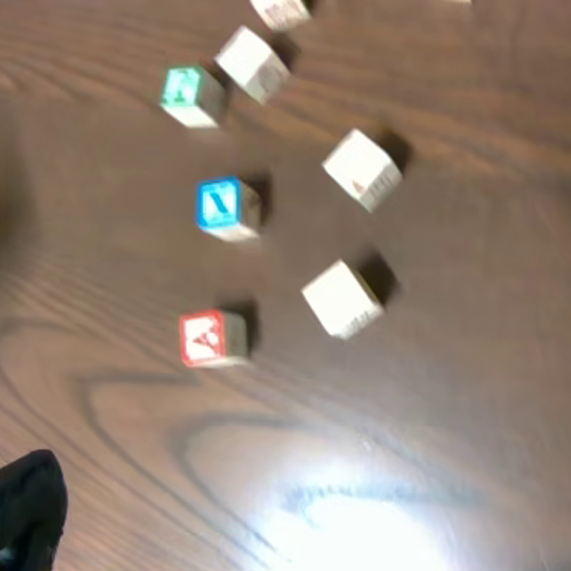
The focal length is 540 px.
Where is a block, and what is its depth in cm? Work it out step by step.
Position in the image: (343, 300)
Edge pixels: (321, 273), (361, 328)
Apparent span = √((361 − 321)² + (328 − 273)²) = 68 px
True span ≈ 3.9 cm
Distance = focal length × true span / apparent span = 540 × 3.9 / 68 = 31.0 cm
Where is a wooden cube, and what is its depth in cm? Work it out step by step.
Position in the image: (257, 72)
Edge pixels: (229, 42), (277, 90)
Apparent span = √((277 − 229)² + (90 − 42)²) = 68 px
True span ≈ 4.4 cm
Distance = focal length × true span / apparent span = 540 × 4.4 / 68 = 34.9 cm
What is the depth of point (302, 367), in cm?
34.1
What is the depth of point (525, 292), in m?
0.299
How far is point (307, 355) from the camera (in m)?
0.342
